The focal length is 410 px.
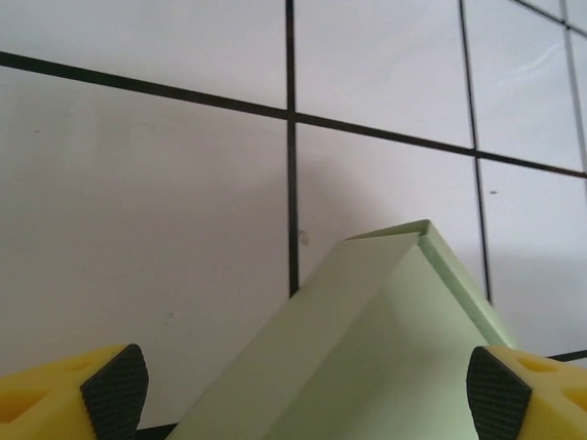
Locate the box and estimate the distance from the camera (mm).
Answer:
(385, 318), 101 mm

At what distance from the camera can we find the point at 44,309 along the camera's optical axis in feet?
0.34

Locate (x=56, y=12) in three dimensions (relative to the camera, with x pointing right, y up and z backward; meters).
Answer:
(-0.067, 0.059, -0.115)

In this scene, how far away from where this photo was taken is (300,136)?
147 millimetres

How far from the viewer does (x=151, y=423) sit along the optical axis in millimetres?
111

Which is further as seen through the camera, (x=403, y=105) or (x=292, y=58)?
(x=403, y=105)

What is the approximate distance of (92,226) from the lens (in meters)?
0.11

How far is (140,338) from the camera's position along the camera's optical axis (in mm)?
113

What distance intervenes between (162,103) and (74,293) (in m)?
0.06

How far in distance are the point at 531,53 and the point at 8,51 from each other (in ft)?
0.82

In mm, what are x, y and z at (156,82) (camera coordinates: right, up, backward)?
(-42, 42, -125)

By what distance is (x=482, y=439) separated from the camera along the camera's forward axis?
8.7 cm

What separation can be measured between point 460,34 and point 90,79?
0.17 meters

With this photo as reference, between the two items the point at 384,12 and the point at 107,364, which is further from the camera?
the point at 384,12

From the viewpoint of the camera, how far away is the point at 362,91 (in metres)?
0.16

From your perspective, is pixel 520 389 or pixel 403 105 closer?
pixel 520 389

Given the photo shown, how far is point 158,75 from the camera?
12.6cm

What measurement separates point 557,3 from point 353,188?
0.22 metres
